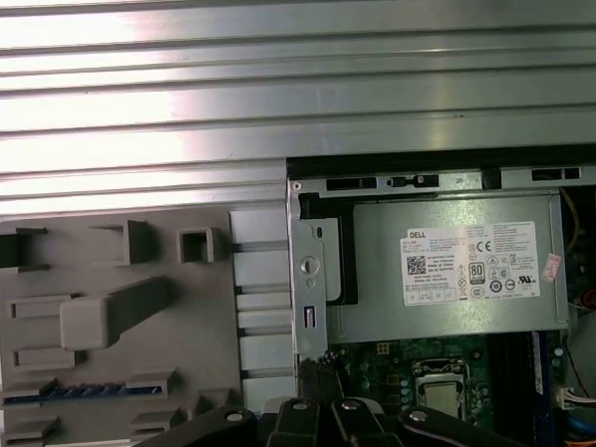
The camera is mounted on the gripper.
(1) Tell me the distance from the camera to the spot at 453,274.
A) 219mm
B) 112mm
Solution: A
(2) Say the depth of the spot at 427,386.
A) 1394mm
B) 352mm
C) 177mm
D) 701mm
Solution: B
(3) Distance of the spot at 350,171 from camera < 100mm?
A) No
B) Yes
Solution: A
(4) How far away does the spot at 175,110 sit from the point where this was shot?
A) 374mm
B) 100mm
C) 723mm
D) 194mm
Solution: A
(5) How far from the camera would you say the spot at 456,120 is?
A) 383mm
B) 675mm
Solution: A
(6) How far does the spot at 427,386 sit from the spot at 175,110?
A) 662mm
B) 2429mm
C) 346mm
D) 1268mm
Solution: C
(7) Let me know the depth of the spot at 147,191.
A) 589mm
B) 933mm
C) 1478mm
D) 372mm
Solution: D
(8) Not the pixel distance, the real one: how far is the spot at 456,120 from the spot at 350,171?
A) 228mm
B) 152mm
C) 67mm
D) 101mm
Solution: A
